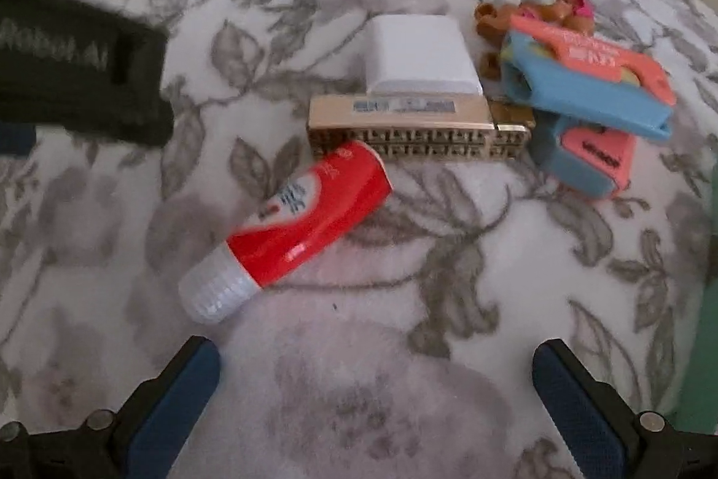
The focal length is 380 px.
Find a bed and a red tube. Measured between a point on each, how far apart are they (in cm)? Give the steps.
Bed: at (397, 411), depth: about 10.3 cm
Red tube: at (292, 227), depth: about 10.6 cm
Offset across the image: about 6.2 cm
Depth offset = 10.6 - 10.3 = 0.3 cm
Straight-line distance = sqrt(offset across the image^2 + depth offset^2) = sqrt(6.2^2 + 0.3^2) = 6.2 cm
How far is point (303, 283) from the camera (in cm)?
11.9
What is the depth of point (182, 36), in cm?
17.3
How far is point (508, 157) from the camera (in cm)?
13.6
